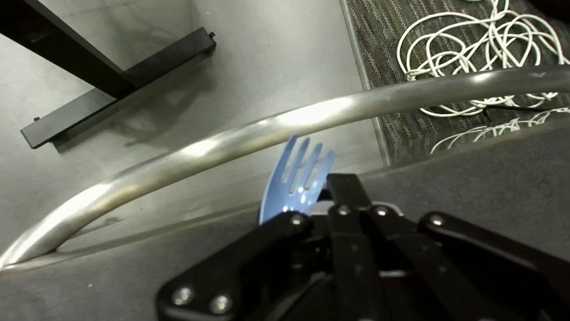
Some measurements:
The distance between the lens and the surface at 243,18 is 1044 mm.
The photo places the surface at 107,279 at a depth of 162 mm.
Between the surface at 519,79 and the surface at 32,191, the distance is 1177 mm.
